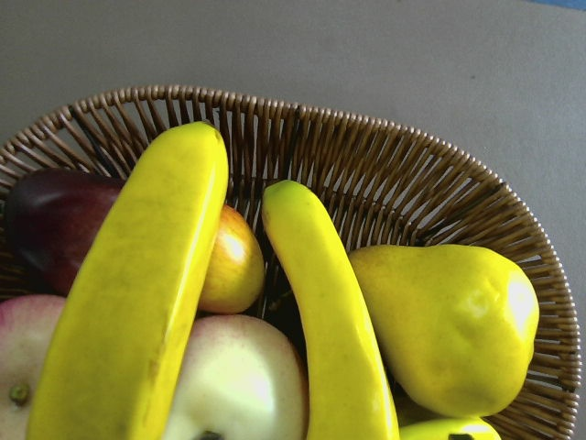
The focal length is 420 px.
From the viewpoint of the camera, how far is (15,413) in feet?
0.51

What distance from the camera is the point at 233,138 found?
0.22 m

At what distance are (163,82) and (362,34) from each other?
122 millimetres

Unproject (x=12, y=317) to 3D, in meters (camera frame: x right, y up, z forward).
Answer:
(-0.110, -0.039, 0.165)

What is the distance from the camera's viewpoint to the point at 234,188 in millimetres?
237

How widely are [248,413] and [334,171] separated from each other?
12.6cm

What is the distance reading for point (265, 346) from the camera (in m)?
0.18

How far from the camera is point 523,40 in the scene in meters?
0.26

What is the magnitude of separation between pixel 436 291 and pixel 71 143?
188 mm

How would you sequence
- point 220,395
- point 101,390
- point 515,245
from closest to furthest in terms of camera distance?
point 101,390 → point 220,395 → point 515,245

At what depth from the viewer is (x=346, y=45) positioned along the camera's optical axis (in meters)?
0.26

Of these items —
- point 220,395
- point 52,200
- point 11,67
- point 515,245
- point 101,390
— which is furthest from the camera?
point 11,67

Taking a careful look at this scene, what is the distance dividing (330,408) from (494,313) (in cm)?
7.6

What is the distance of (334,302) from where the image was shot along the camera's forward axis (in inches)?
6.41

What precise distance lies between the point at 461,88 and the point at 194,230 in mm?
194

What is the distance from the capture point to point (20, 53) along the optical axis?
0.25 m

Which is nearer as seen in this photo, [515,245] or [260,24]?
[515,245]

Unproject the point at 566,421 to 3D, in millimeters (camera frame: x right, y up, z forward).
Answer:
(130, -97, 201)

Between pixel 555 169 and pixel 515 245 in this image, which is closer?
pixel 515 245

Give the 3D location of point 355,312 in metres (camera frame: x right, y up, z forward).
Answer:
(0.023, -0.035, 0.160)

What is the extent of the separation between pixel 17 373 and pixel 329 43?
0.745ft

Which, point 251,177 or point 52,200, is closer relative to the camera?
point 52,200

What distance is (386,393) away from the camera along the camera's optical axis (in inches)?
5.90
